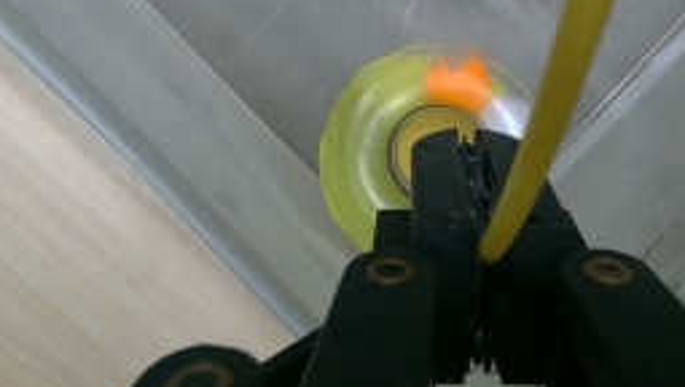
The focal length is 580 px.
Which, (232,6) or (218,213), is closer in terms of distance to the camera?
(218,213)

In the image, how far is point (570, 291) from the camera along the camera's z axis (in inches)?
2.69

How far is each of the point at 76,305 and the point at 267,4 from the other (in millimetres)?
201

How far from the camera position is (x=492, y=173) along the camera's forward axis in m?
0.105

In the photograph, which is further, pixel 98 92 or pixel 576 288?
pixel 98 92

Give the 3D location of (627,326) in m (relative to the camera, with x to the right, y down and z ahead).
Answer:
(0.031, 0.014, 0.061)

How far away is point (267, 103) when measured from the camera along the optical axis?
32.3cm

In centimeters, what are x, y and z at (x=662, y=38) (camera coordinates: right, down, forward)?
(17.8, -8.6, 30.0)

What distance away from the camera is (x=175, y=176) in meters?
0.151

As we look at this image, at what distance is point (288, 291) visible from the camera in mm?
140

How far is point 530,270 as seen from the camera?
78 mm

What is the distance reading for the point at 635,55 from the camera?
30.3cm

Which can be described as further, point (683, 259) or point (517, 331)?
point (683, 259)

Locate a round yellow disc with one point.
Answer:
(363, 154)

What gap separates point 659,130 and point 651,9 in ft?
0.314

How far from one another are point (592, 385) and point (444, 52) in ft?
0.878

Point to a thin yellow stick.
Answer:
(578, 22)

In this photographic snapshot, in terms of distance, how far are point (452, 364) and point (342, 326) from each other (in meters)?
0.026

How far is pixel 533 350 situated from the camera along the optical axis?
3.18 inches
